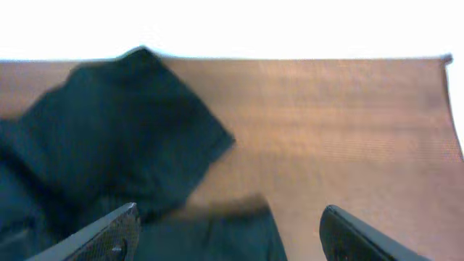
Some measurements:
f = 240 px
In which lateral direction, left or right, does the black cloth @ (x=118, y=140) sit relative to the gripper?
I'm going with left.

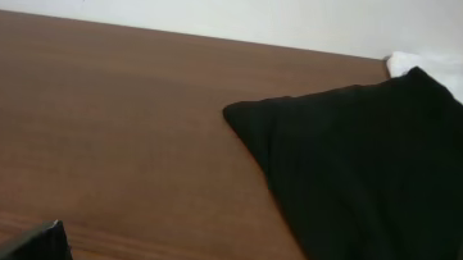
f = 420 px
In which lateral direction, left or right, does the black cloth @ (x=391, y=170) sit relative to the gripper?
I'm going with right.

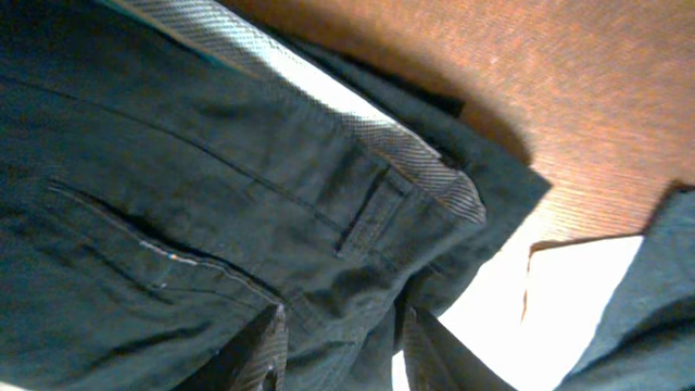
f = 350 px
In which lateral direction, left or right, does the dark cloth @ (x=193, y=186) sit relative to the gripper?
I'm going with left.

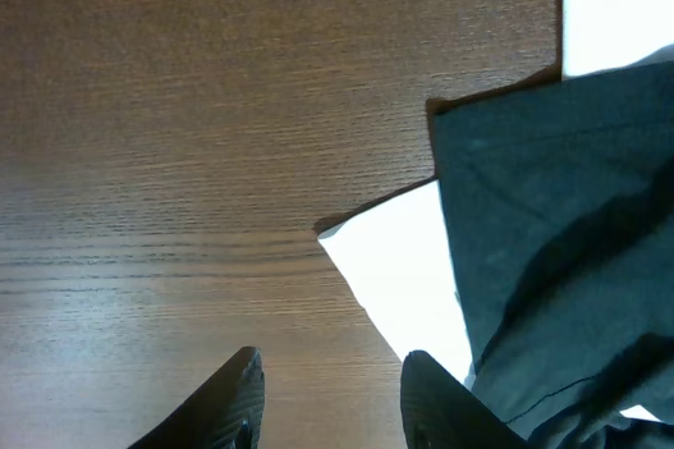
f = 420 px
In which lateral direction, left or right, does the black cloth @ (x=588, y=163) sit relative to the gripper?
I'm going with right.

